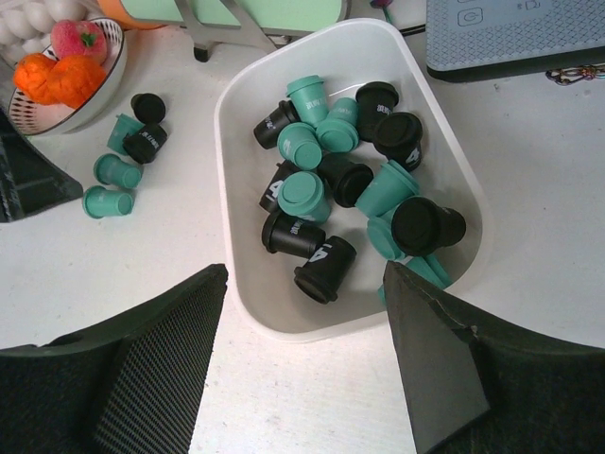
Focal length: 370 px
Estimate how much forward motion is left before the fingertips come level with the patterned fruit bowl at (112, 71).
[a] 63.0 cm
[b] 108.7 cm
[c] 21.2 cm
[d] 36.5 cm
d
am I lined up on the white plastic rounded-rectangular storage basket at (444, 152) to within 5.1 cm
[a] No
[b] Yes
a
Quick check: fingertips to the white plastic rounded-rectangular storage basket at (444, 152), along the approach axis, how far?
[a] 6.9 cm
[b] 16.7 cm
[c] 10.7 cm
c
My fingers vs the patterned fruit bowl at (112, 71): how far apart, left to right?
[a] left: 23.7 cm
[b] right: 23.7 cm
a
